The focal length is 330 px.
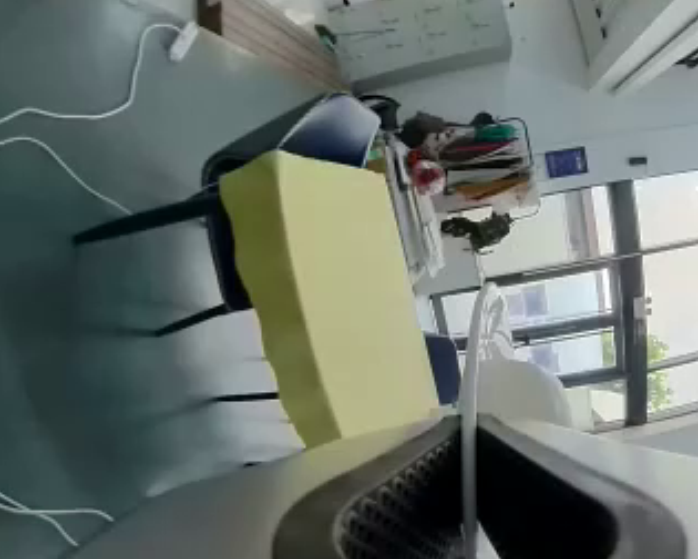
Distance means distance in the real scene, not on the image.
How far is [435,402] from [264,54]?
213.7cm

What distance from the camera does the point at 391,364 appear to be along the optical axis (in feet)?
3.02

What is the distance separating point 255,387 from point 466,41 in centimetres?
328.0

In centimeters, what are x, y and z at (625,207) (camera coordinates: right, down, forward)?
(304.0, -80.2, 284.7)

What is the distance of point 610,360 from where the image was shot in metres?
3.33

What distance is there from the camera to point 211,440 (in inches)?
46.34

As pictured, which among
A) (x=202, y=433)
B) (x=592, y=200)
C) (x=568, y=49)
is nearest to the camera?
(x=202, y=433)

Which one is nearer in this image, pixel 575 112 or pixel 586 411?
pixel 575 112

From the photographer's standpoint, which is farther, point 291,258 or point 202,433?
point 202,433

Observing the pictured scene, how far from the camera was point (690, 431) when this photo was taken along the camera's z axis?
2.81 meters

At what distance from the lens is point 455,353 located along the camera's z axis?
135.8 centimetres

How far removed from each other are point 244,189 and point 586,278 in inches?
155.73

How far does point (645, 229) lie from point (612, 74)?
6.191ft

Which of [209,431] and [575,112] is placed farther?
[575,112]

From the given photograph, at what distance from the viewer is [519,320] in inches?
147.23

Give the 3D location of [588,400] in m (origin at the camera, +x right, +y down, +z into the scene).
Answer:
(3.037, 1.707, 3.576)

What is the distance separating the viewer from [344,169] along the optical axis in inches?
34.15

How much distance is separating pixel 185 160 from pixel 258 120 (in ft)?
1.90

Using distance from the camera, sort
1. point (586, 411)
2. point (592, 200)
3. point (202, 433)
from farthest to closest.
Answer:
point (586, 411) > point (592, 200) > point (202, 433)

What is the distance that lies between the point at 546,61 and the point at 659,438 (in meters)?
5.05

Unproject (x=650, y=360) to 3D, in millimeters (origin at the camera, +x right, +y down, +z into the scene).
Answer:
(3724, 1153, 3111)

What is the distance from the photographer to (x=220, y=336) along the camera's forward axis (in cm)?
131.8

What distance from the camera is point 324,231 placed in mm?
734
